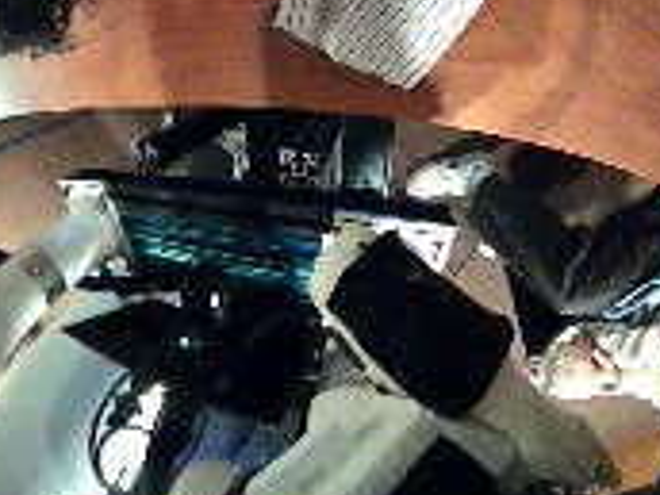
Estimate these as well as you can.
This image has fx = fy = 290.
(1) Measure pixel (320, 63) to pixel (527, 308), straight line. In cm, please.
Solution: Approximately 80.8 centimetres.
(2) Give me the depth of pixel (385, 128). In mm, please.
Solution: Approximately 613 millimetres.
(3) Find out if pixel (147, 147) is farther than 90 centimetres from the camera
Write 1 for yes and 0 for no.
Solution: 0
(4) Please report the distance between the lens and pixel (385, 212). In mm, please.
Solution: Approximately 309 millimetres.
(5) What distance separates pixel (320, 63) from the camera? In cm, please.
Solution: Approximately 17.9 centimetres.
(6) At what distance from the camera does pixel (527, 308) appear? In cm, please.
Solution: Approximately 70.6 centimetres.
